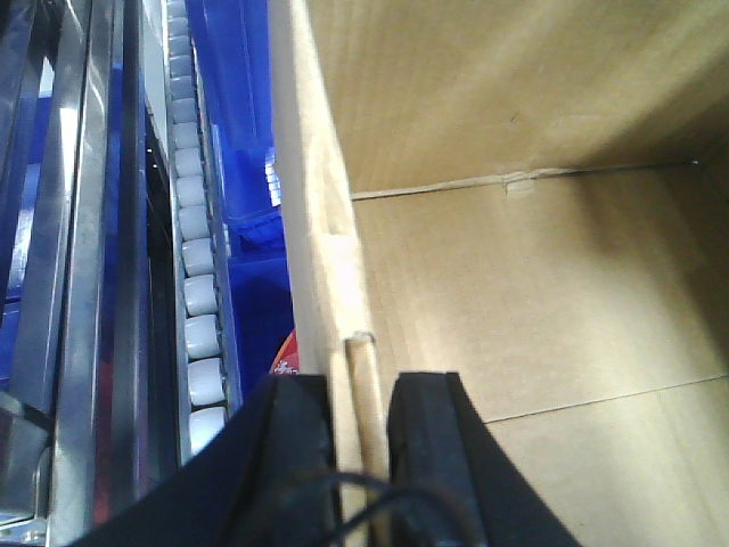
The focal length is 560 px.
point (x=230, y=343) camera range: 0.436 m
carton pixel: (x=547, y=296)
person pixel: person not visible
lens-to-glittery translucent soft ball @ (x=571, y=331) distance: no glittery translucent soft ball in this image
depth of point (x=619, y=261): 0.350 m
